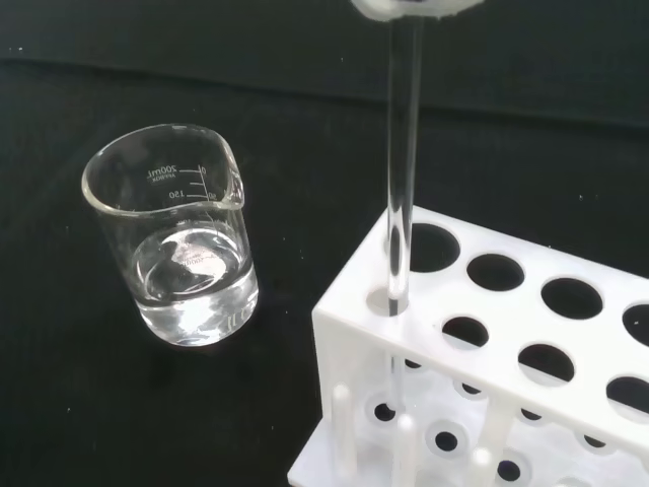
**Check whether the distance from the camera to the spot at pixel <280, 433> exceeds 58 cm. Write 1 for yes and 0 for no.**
0

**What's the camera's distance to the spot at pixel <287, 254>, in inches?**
14.8 in.

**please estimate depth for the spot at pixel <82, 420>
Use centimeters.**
30.5 cm.

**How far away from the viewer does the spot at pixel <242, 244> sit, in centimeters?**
31.4 cm.

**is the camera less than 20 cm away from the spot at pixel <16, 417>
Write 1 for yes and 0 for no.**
0

